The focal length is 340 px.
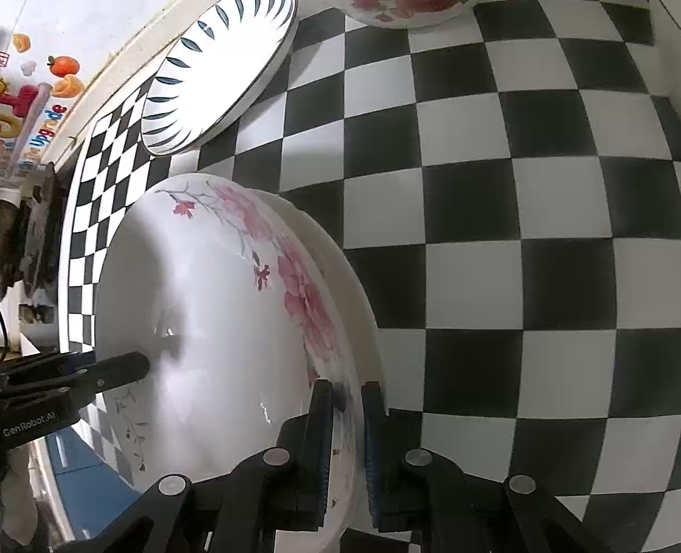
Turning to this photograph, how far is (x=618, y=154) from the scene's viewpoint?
10.9 centimetres

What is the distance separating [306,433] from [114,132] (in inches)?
19.06

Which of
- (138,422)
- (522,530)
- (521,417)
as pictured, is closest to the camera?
(522,530)

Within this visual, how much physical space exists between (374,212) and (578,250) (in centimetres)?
10.0

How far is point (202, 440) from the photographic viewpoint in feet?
0.573

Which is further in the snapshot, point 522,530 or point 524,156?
point 524,156

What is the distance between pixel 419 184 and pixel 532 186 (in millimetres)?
54

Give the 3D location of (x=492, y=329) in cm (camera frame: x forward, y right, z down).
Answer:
(13.5, 6.6, 2.2)

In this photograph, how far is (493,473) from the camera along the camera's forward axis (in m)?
0.126

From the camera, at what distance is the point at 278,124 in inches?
8.12

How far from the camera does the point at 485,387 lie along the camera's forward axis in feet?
0.440

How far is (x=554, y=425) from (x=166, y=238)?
22.1 cm

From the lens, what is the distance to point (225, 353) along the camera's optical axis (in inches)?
6.59

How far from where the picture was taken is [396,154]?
0.165 metres

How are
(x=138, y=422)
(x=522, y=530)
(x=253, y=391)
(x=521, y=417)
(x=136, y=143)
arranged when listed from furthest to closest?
(x=136, y=143), (x=138, y=422), (x=253, y=391), (x=521, y=417), (x=522, y=530)

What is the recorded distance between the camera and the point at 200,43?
0.263m

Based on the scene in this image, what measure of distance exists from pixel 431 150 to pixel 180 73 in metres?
0.275

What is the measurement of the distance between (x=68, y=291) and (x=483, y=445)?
20.92 inches

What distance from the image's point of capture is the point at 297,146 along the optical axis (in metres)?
0.196

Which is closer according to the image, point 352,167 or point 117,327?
point 352,167

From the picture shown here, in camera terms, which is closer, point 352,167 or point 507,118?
point 507,118

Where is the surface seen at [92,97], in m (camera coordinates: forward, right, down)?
(0.405, -0.424, -0.318)

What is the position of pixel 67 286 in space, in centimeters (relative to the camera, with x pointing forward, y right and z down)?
(38.1, -40.1, 0.6)
